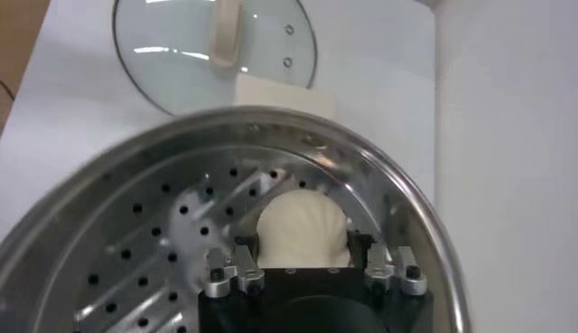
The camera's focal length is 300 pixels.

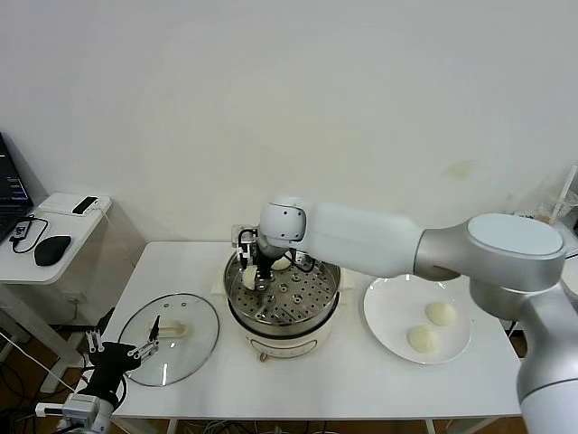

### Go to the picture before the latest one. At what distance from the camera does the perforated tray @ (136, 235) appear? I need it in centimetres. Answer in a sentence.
Measured from the camera, the perforated tray @ (136, 235) is 22.0 cm away.

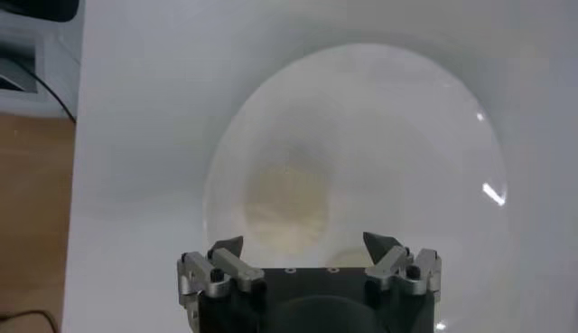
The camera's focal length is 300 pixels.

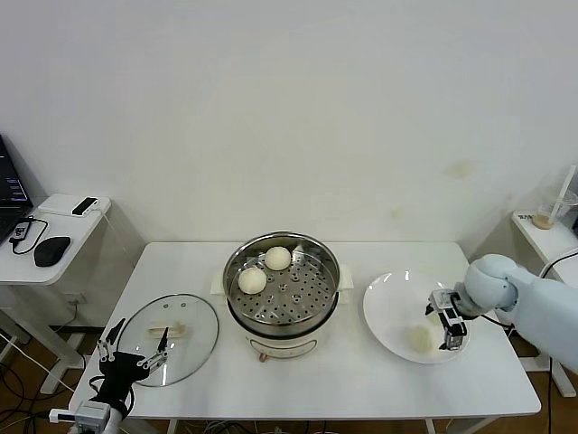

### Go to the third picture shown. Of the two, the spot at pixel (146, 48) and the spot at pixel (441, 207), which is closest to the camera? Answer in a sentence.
Looking at the spot at pixel (146, 48) and the spot at pixel (441, 207), what sits nearer the lens is the spot at pixel (146, 48).

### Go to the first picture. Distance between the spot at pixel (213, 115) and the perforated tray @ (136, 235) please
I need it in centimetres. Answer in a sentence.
The Euclidean distance from the spot at pixel (213, 115) to the perforated tray @ (136, 235) measures 10.6 cm.

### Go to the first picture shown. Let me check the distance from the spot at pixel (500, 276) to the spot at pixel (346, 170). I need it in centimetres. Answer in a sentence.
From the spot at pixel (500, 276) to the spot at pixel (346, 170) it is 30.1 cm.

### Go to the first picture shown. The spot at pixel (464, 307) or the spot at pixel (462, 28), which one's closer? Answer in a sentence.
Between the spot at pixel (464, 307) and the spot at pixel (462, 28), the nearer to the camera turns out to be the spot at pixel (464, 307).

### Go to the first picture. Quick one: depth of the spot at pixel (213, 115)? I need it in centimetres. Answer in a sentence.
Seen from the camera, the spot at pixel (213, 115) lies at a depth of 21.7 cm.

